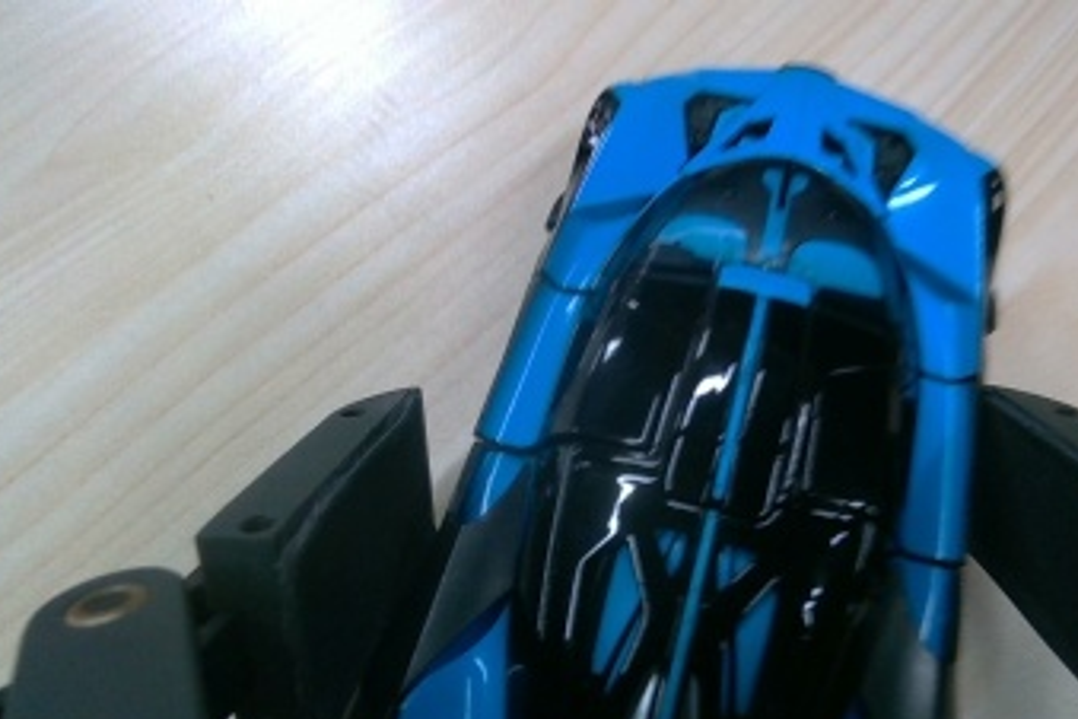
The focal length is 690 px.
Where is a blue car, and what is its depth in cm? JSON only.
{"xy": [697, 593], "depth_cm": 7.0}
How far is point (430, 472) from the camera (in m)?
0.101
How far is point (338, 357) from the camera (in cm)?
12.1
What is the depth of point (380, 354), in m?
0.121
